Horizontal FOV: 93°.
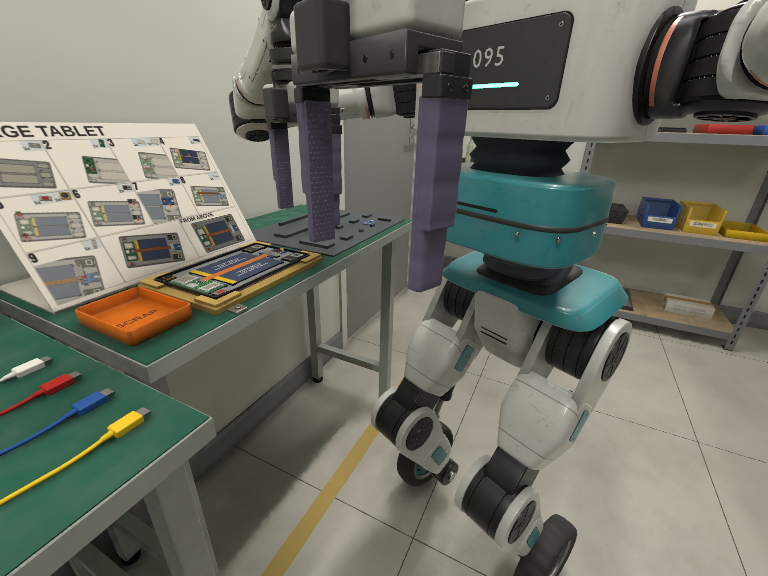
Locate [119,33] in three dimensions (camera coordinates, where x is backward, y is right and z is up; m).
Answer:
(-0.729, -0.527, 0.507)

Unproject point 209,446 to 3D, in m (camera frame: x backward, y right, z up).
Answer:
(-1.161, -0.554, -0.503)

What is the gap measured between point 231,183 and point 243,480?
2.992 feet

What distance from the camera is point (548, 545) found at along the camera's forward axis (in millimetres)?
804

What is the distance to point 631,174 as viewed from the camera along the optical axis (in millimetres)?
2151

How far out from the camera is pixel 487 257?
0.736m

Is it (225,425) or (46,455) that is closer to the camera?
(46,455)

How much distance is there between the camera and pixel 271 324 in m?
1.328

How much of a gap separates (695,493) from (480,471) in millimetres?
978

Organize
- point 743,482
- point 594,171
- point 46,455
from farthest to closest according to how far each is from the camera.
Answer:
point 594,171
point 743,482
point 46,455

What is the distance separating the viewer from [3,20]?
0.585 m

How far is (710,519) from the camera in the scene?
1.077 m

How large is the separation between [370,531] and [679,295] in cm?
217.3

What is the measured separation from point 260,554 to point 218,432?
0.395m

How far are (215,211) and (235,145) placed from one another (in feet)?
1.000

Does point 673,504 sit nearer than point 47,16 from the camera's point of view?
No

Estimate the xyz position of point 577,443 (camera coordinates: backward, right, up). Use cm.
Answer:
(-132.3, 70.0, -56.3)

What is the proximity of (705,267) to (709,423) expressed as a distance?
3.781 ft

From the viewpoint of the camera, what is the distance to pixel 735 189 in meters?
1.971

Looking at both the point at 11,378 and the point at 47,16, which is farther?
the point at 47,16

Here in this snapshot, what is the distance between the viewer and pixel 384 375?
139.6cm

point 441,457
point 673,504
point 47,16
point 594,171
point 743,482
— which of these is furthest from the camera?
point 594,171

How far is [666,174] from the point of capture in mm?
2078
